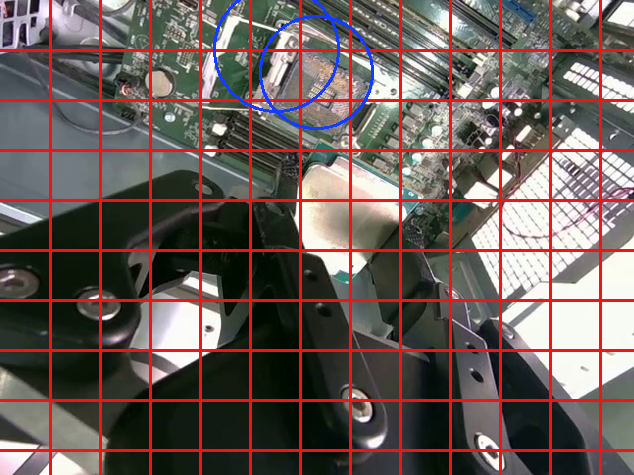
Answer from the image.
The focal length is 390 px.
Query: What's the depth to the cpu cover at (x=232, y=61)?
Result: Approximately 29.0 centimetres.
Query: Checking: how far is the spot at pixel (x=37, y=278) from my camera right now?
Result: Approximately 6.2 centimetres.
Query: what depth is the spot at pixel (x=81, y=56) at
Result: Approximately 29.8 centimetres.
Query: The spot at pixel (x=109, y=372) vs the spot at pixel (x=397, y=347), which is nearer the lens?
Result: The spot at pixel (x=109, y=372).
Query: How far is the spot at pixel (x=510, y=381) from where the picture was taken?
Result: Approximately 10.3 centimetres.
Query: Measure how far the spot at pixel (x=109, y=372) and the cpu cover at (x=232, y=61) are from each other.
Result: Approximately 27.4 centimetres.
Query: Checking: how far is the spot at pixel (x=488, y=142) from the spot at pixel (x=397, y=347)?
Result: Approximately 26.5 centimetres.
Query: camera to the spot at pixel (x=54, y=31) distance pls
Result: Approximately 29.6 centimetres.
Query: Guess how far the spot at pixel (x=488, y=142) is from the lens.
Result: Approximately 30.7 centimetres.
